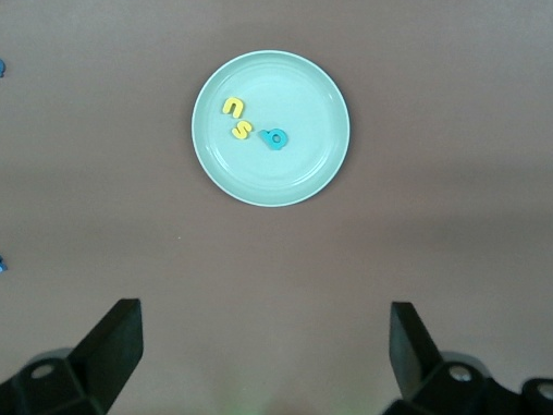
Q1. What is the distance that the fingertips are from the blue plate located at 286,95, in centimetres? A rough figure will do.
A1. 40

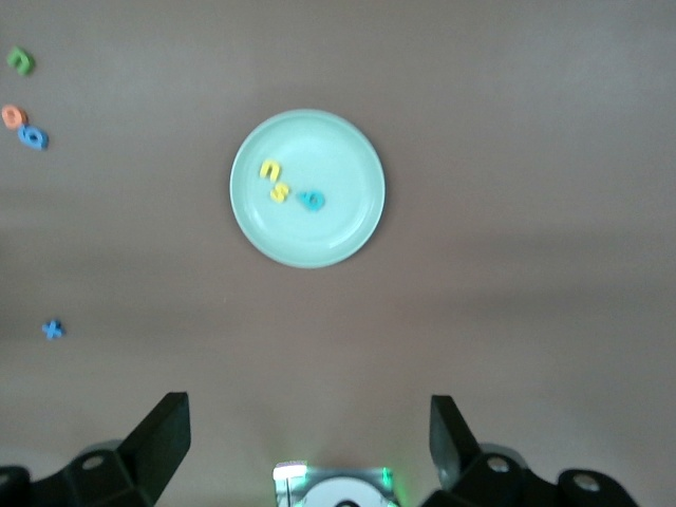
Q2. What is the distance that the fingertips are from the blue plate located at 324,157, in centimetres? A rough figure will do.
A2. 41

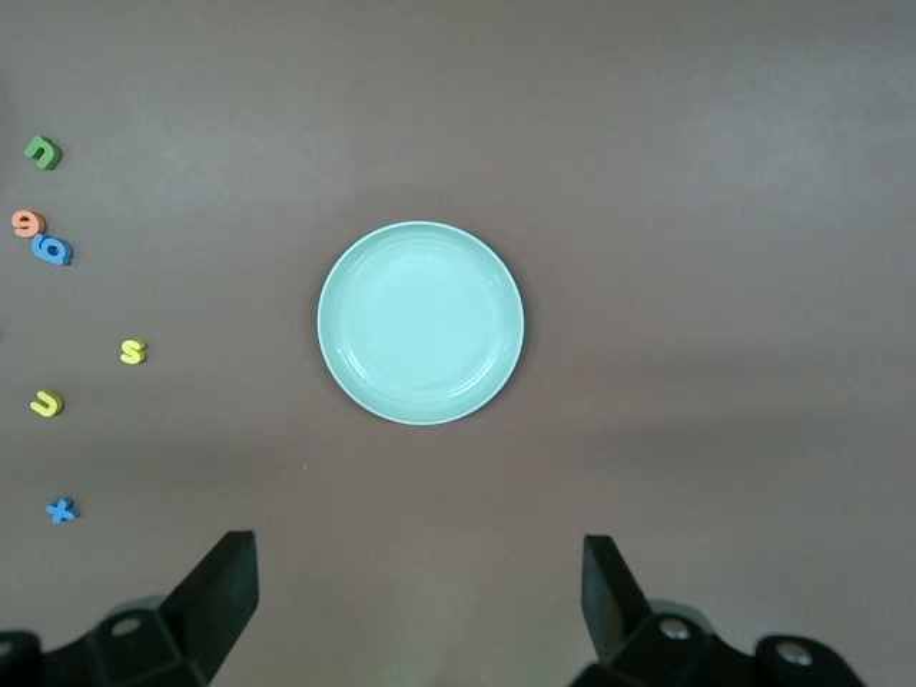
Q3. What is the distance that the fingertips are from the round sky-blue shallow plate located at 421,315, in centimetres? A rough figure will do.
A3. 40

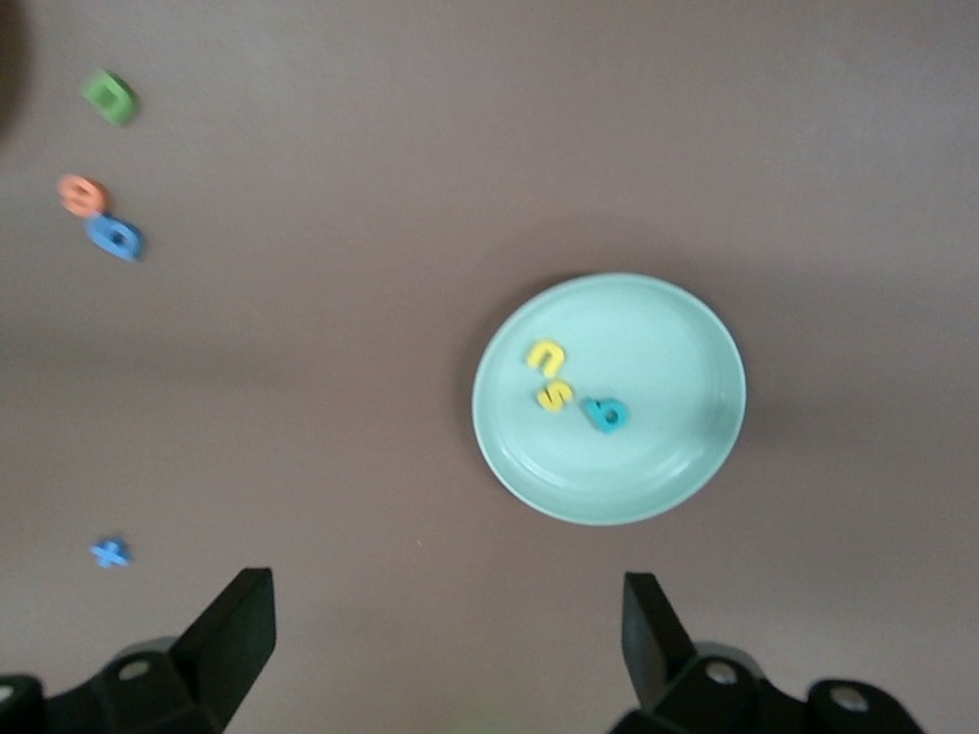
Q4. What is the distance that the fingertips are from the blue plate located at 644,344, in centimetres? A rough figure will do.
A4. 31

